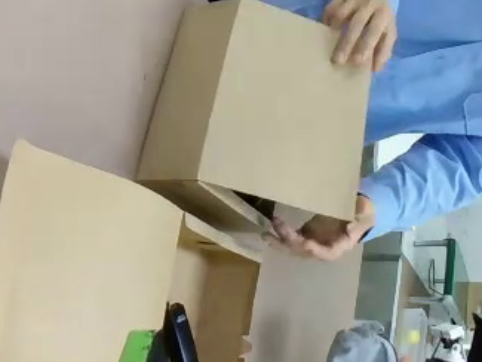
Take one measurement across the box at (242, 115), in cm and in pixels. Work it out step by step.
Real span ≈ 26.0 cm
Opposite edges: (160, 93), (360, 147)
Span in the image = √((360 - 160)² + (147 - 93)²) = 207 px
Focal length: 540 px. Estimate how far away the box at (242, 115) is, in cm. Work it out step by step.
Depth = focal length · real span / span in the image = 540 · 26.0 / 207 = 67.8 cm
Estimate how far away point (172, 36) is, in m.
0.638
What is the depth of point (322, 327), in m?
1.094
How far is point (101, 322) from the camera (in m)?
0.421
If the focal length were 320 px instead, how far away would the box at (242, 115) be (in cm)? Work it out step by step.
Depth = focal length · real span / span in the image = 320 · 26.0 / 207 = 40.2 cm
